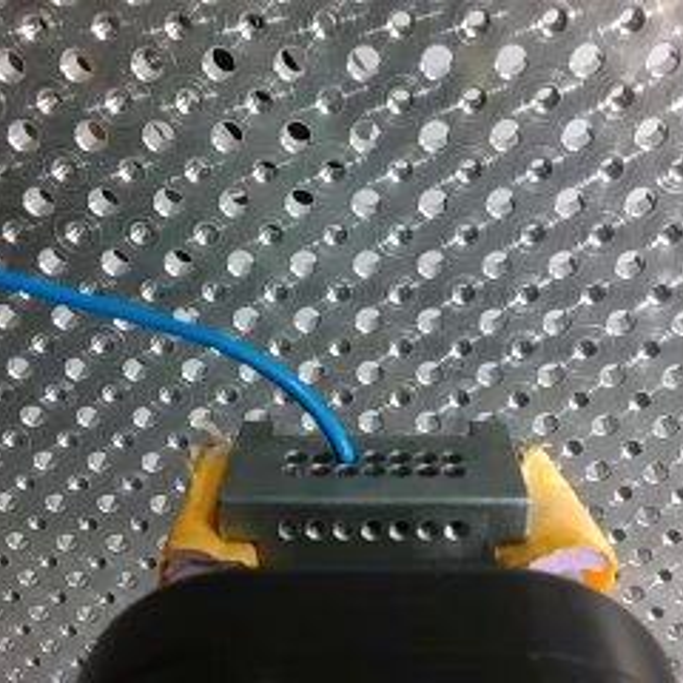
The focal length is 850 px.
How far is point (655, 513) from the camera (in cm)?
31.5
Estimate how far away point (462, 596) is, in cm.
9.0
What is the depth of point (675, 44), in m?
0.23
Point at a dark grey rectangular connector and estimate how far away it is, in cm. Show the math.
Position in the image: (419, 505)
Endpoints: (223, 495), (525, 495)
Apparent size = 525 - 223 = 302 px
True size ≈ 4.3 cm
Depth = focal length · true size / apparent size = 850 · 4.3 / 302 = 12.1 cm
